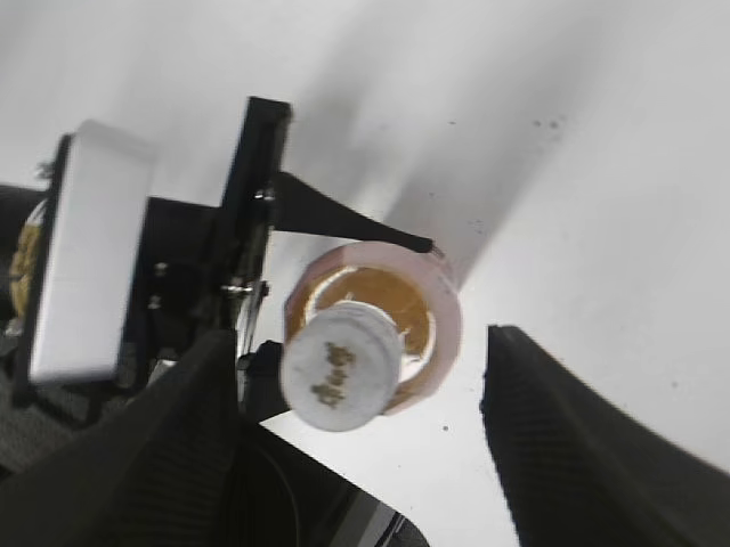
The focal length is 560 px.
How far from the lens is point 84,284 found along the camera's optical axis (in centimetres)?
15.6

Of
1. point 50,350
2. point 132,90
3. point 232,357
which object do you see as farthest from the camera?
point 132,90

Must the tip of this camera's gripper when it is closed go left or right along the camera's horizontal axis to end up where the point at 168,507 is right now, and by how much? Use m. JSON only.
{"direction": "left", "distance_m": 0.028}

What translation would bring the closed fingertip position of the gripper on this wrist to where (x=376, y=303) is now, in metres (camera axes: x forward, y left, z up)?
(0.051, -0.004, 0.009)

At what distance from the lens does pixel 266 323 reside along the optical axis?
0.372m

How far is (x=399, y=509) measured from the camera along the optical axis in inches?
14.53

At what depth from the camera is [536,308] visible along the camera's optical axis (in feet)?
1.130

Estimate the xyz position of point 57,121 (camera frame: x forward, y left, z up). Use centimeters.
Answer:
(38.3, 21.0, 8.9)

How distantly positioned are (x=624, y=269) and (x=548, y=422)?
278 millimetres

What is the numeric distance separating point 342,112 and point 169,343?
7.57 inches

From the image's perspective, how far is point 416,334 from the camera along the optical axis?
0.567 ft

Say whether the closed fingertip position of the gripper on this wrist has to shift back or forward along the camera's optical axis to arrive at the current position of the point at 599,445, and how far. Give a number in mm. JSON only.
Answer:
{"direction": "back", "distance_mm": 46}

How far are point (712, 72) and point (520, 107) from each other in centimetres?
10.4

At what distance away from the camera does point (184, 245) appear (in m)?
0.210

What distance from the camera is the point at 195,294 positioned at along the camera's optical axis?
0.206 m

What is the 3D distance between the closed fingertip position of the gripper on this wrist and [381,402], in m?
0.022

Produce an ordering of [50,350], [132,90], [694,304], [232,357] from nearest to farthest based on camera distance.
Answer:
[232,357] → [50,350] → [694,304] → [132,90]

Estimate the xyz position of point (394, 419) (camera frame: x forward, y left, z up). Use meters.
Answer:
(0.366, -0.017, -0.110)

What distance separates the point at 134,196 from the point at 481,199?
0.753ft

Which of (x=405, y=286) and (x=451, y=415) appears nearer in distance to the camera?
(x=405, y=286)

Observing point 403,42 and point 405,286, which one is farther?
point 403,42

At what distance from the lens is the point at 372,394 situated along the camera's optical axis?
138 mm

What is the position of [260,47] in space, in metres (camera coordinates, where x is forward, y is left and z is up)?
(0.356, 0.068, 0.130)

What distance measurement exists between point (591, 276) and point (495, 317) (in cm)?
6.2

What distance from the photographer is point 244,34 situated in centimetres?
35.7

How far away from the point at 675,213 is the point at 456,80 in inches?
5.87
